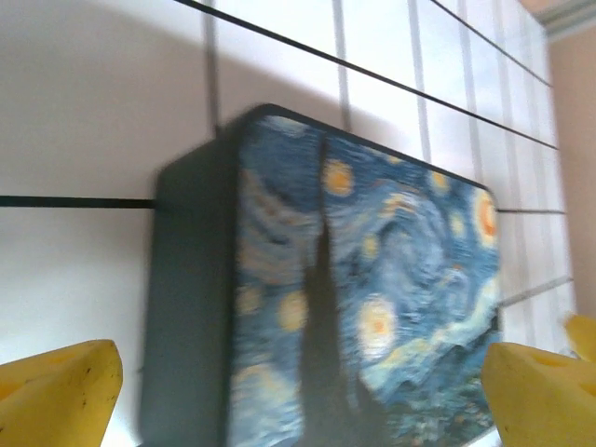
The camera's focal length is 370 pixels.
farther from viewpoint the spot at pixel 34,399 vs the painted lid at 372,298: the painted lid at 372,298
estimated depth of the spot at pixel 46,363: 0.072 m
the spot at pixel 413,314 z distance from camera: 0.148 m
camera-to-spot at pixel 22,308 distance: 0.127 m
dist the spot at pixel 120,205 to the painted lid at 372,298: 0.108 m
